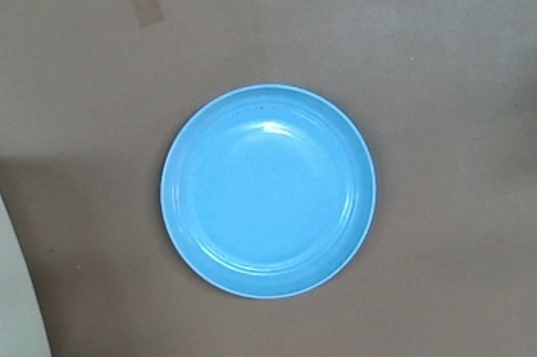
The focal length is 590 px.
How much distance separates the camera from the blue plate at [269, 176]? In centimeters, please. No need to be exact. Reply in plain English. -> The distance between the lens and the blue plate at [269, 176] is 56 centimeters.
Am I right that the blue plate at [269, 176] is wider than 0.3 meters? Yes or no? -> no
